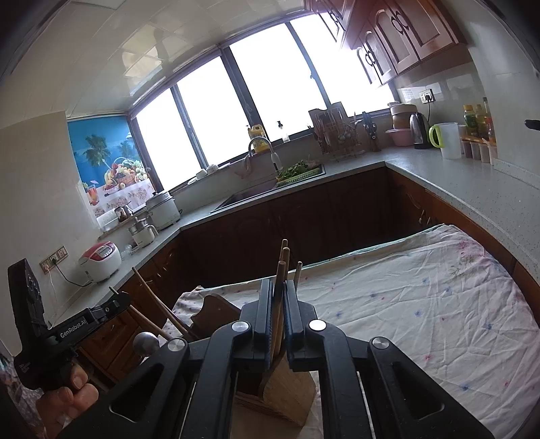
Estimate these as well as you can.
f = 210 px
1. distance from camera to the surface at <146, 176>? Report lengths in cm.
The surface at <146, 176> appears at a camera distance of 198.6 centimeters.
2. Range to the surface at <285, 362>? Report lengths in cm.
Along the camera's viewing axis, the surface at <285, 362> is 16.0 centimeters out.
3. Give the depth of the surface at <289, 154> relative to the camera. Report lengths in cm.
Along the camera's viewing axis, the surface at <289, 154> is 156.7 centimeters out.
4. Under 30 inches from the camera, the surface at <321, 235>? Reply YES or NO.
NO
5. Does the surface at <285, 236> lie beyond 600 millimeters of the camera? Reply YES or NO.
YES
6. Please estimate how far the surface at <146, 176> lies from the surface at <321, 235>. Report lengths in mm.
Measured point to point, the surface at <146, 176> and the surface at <321, 235> are 1994 millimeters apart.
